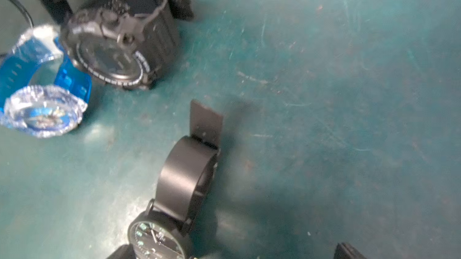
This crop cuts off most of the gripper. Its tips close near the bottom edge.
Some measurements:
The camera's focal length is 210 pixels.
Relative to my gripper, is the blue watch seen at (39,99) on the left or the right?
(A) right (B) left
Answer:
(B)
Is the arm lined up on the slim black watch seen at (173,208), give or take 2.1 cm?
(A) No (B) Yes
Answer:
(A)
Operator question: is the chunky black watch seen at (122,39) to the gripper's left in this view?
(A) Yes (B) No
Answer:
(A)
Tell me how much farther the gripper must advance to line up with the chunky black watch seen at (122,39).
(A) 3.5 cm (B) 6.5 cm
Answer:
(B)
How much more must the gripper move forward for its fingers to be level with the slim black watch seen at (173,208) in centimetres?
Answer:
2.1 cm.
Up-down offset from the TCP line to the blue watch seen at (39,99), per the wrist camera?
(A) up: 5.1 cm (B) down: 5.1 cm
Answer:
(A)
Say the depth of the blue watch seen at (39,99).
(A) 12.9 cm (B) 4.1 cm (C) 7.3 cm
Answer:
(A)
